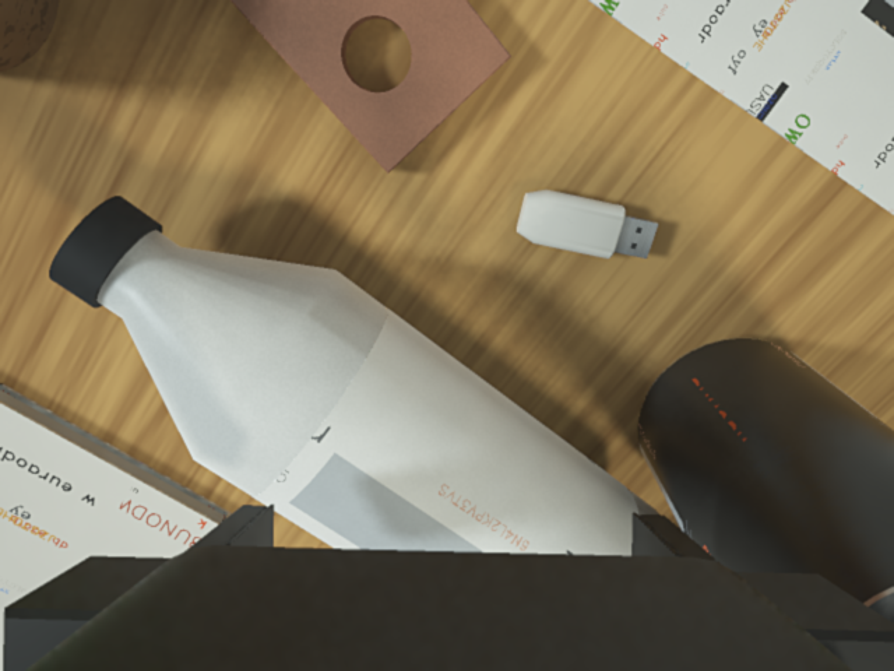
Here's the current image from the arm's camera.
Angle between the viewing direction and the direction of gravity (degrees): 21°
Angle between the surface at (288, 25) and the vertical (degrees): 90°
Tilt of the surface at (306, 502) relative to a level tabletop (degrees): 18°
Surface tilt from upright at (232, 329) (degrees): 49°
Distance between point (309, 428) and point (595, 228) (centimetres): 10.9 cm
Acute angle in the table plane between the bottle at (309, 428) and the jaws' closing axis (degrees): 38°
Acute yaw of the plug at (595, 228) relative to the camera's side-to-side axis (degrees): 12°
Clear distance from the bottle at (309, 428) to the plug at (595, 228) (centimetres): 4.5 cm
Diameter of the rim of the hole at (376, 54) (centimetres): 2.1 cm
